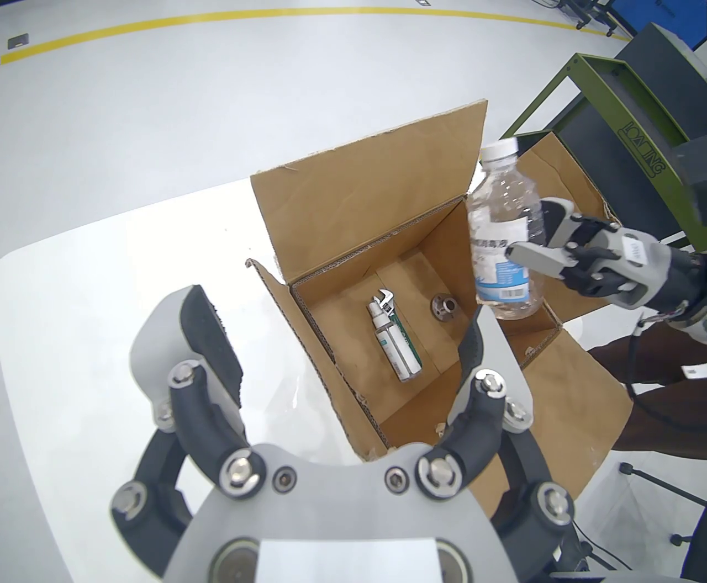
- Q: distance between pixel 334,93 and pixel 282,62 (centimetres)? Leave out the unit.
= 37.2
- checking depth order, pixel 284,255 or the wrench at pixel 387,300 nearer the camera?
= pixel 284,255
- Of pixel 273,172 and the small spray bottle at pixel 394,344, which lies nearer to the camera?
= pixel 273,172
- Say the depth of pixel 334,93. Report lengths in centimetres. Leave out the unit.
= 150.1
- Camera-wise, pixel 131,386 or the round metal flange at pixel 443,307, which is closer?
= pixel 131,386
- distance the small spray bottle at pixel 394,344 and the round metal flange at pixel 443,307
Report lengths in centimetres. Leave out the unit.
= 13.4
